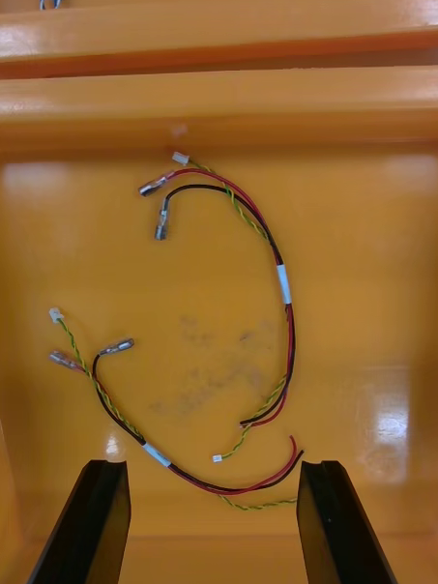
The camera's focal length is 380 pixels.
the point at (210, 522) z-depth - 0.27 m
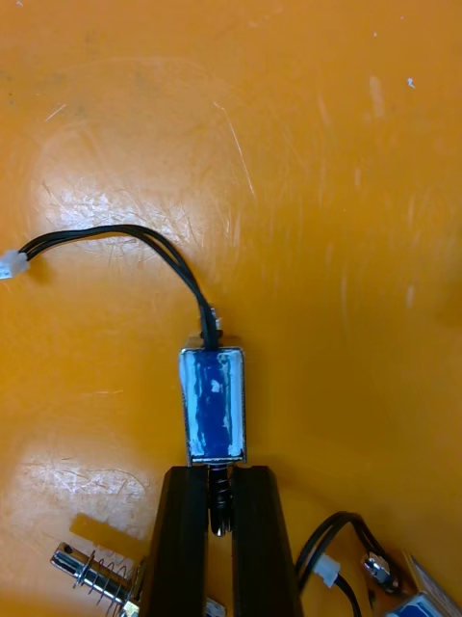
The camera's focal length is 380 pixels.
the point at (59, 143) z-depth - 0.10 m
